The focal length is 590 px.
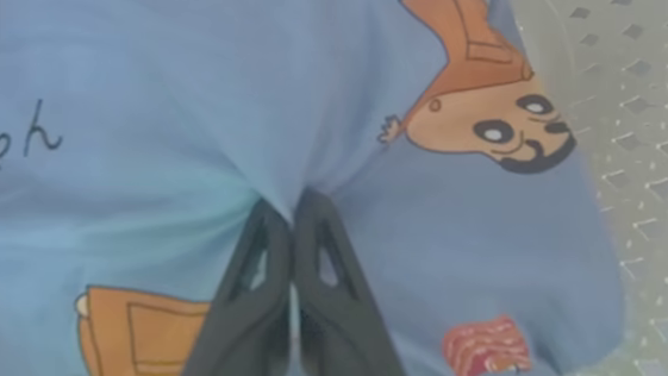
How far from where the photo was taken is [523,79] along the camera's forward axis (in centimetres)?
11.5

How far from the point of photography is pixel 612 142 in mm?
177

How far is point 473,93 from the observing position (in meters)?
0.113

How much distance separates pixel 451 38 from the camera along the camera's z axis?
0.114 meters

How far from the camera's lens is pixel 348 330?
0.073 meters

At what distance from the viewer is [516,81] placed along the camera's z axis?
0.115 metres

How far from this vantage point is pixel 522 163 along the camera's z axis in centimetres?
11.2
